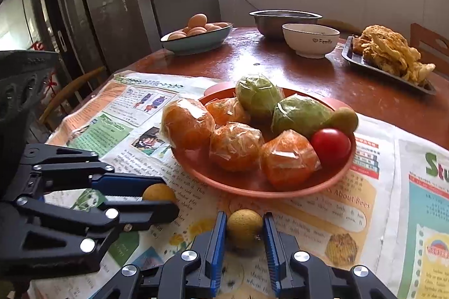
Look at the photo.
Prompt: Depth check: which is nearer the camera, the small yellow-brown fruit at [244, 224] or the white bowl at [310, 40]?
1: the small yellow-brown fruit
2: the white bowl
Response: 1

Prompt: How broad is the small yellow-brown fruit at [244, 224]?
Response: 2.0 centimeters

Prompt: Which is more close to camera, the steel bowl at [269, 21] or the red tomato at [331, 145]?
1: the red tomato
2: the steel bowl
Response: 1

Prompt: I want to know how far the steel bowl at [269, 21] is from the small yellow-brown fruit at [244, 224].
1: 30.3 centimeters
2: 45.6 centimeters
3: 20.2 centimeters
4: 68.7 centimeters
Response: 2

